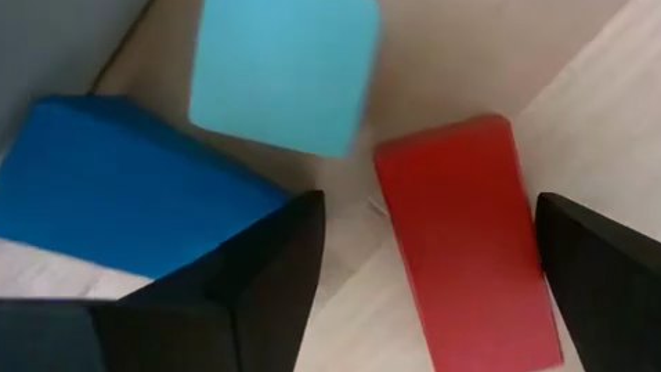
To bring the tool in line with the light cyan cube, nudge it left.
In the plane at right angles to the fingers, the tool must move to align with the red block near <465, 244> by 8 mm to the right and 2 mm down.
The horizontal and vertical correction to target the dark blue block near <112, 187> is 68 mm to the left and 14 mm up.
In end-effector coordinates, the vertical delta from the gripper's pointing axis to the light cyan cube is 43 mm up.
